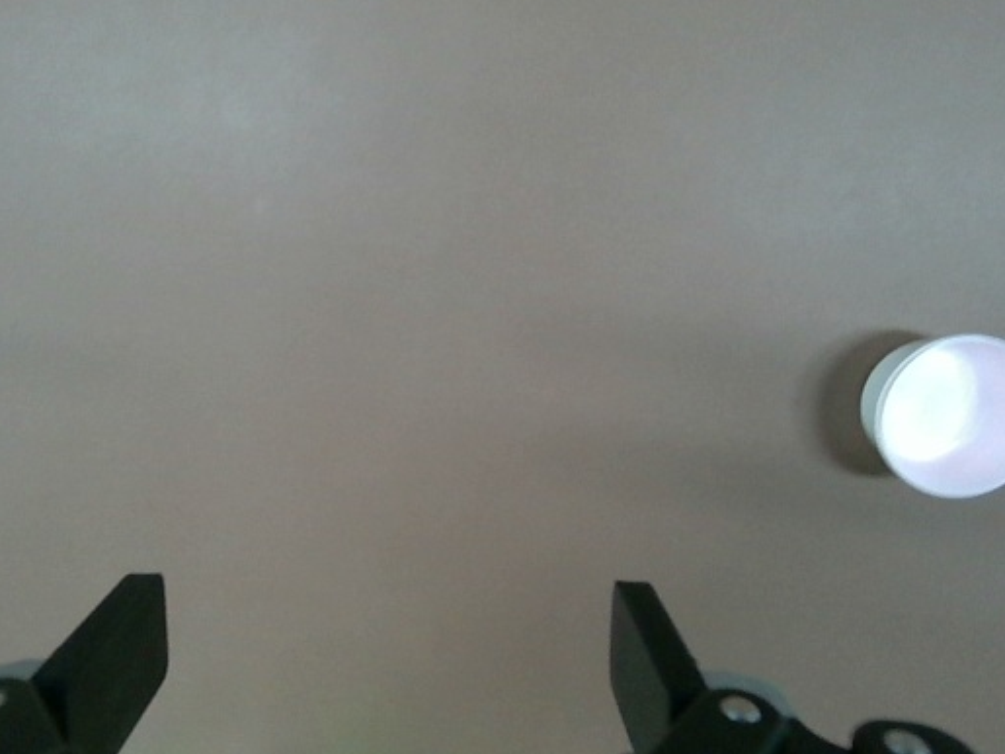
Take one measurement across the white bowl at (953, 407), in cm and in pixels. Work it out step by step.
Physical size ≈ 11.9 cm
Edge pixels: (955, 336), (955, 497)
Size in the image = 497 - 336 = 161 px
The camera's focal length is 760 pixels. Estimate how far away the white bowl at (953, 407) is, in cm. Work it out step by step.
Distance = focal length · physical size / size in the image = 760 · 11.9 / 161 = 56.2 cm
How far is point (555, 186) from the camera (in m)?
0.57
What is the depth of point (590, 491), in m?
0.61
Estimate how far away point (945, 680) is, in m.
0.62
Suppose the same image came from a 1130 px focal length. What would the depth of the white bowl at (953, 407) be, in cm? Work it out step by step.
Distance = focal length · physical size / size in the image = 1130 · 11.9 / 161 = 83.5 cm
